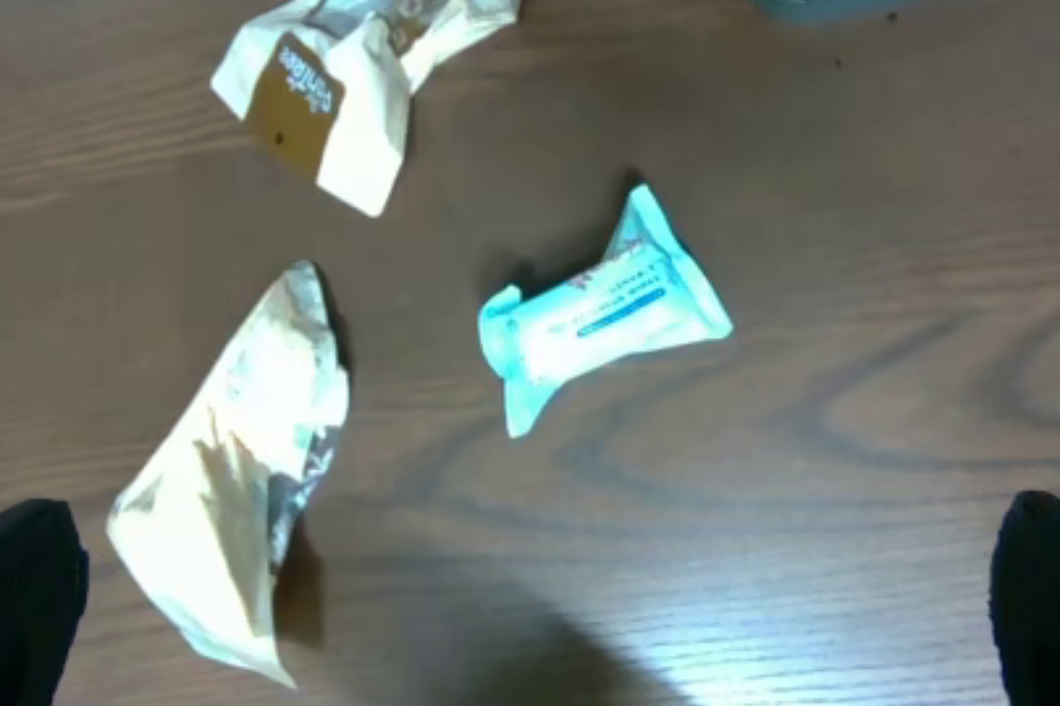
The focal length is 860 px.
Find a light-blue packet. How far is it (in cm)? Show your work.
Pixel: (638, 305)
Edges: (486, 355), (690, 257)
Apparent size = sqrt((690 - 486)**2 + (355 - 257)**2) = 226 px
Actual size ~ 11.5 cm
Distance = focal length * actual size / apparent size = 860 * 11.5 / 226 = 43.8 cm
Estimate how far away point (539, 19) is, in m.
0.502
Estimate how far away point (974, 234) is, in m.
0.428
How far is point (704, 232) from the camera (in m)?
0.457
